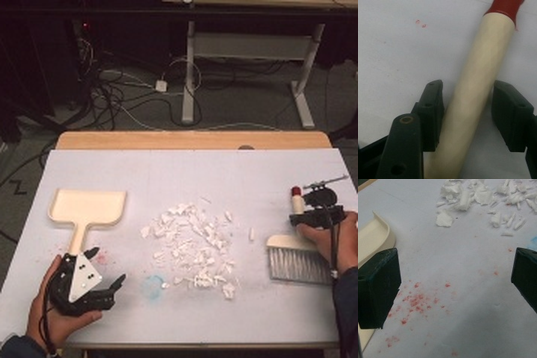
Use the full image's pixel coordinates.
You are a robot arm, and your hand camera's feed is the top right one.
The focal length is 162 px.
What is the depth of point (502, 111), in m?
0.082
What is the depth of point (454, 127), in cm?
8.3
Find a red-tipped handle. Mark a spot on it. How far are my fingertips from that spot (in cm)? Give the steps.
Where the fingertips would meet: pixel (467, 102), depth ≈ 11.2 cm
Red-tipped handle: pixel (483, 56), depth ≈ 9.6 cm
Forward = object depth − fingertip depth = 9.6 − 11.2 = -1.6 cm
Right of the fingertips ≈ 0.8 cm
Down from the fingertips ≈ -2.8 cm
Distance = √(forward² + right² + down²) = √((-1.6)² + 0.8² + (-2.8)²) = 3.3 cm
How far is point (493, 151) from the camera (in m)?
0.103
